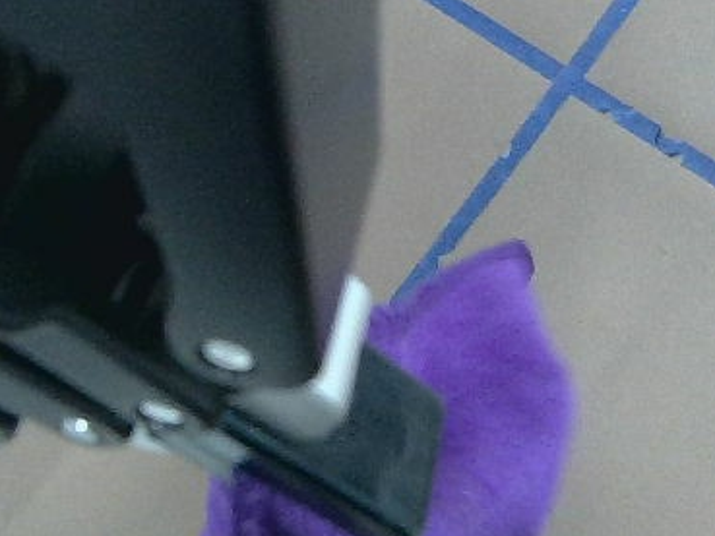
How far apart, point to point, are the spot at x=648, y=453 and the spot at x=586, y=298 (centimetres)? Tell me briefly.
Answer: Roughly 7.1 cm in a straight line.
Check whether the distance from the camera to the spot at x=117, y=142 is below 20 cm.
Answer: yes
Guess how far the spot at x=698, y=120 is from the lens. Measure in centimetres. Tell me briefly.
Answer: 41.6 cm.
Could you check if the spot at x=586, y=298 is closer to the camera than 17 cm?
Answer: no
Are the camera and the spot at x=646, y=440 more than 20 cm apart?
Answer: yes
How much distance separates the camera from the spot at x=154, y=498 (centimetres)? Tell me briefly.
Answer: 42.7 cm or so.
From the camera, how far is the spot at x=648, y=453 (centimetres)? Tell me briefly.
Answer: 40.3 cm.
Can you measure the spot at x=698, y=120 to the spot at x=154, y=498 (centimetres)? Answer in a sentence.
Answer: My estimate is 30.8 cm.
